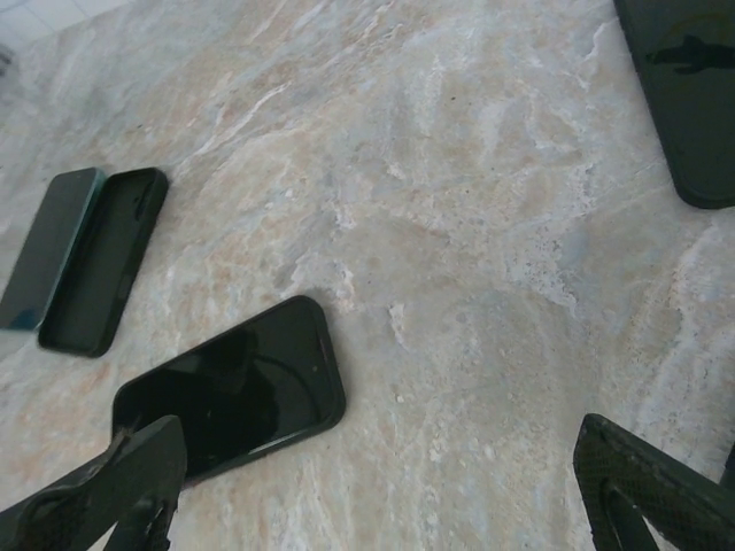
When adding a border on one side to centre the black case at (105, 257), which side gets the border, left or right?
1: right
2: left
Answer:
2
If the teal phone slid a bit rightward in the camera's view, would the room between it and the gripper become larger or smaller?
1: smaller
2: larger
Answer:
1
